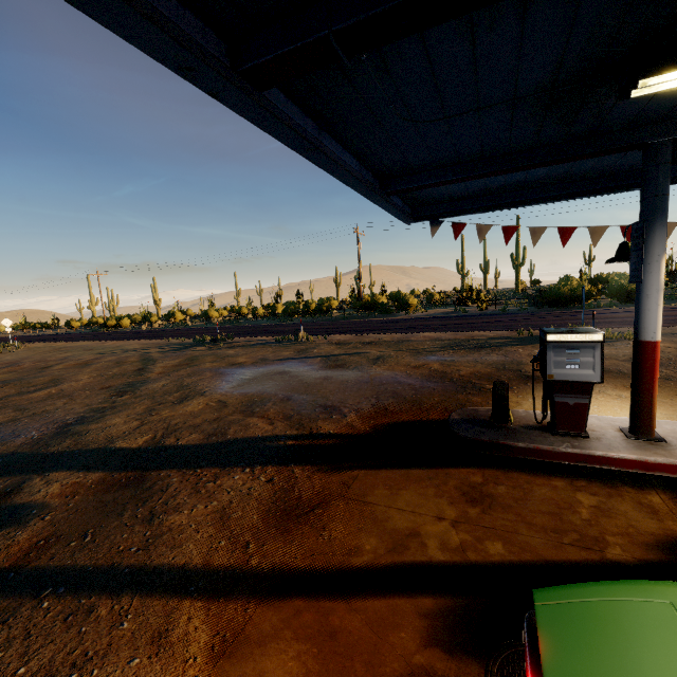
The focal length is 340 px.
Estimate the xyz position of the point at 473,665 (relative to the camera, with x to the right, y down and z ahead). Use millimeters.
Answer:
(892, 2165, 2238)

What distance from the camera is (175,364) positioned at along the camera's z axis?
14633mm

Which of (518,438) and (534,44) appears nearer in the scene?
(534,44)

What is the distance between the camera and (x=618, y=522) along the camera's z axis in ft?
11.3

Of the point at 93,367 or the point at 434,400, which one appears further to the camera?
the point at 93,367

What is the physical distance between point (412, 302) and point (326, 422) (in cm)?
2327

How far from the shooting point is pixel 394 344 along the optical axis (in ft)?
46.8

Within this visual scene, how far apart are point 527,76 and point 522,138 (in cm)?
148

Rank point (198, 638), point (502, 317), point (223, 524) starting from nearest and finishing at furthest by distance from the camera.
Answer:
1. point (198, 638)
2. point (223, 524)
3. point (502, 317)

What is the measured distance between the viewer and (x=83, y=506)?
442cm

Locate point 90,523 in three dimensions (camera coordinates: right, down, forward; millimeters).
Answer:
(-2963, 2205, 4043)

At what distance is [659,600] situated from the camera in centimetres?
152

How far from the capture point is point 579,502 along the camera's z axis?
12.4 feet

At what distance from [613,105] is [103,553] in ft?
23.6

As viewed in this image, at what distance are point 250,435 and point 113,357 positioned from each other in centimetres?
1613

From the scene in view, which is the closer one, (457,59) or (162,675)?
(162,675)

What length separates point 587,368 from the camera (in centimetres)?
466

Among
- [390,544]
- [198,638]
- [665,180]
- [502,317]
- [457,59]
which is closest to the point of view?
[198,638]

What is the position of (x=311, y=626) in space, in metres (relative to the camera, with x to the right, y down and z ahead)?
(-0.21, 2.19, 2.58)

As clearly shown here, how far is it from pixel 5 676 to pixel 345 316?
28.3 m

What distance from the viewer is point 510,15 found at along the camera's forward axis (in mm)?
2328

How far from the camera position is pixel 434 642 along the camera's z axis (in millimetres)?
2400

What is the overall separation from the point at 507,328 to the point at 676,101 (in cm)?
1257
